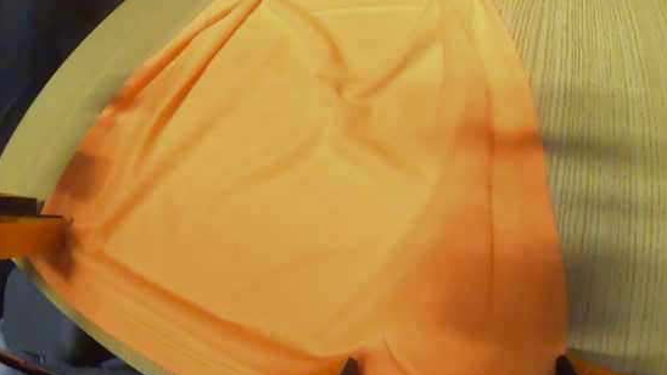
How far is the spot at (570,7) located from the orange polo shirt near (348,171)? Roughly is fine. 8 inches
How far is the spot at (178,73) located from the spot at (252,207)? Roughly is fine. 6 inches
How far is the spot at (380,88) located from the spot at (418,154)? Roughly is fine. 2 inches
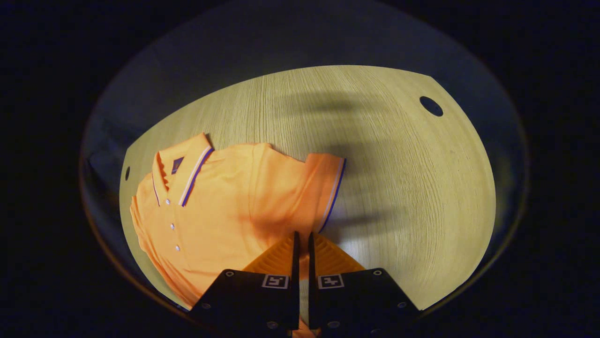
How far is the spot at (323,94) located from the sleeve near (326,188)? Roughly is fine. 6 inches
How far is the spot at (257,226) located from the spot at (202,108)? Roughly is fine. 11 inches
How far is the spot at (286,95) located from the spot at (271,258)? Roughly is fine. 9 inches
